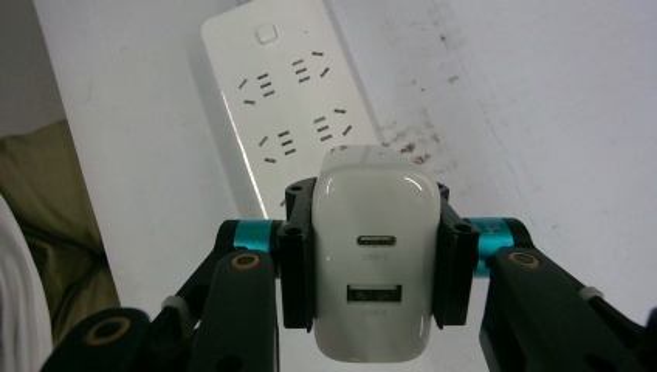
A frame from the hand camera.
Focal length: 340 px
pixel (560,92) camera range ... 0.236m
pixel (632,244) depth ... 0.223m
pixel (369,289) z distance from camera ... 0.085m
pixel (307,30) depth ... 0.225m
deeper of pixel (355,174) and pixel (645,247) ... Pixel (645,247)
camera range to pixel (126,81) ... 0.265m
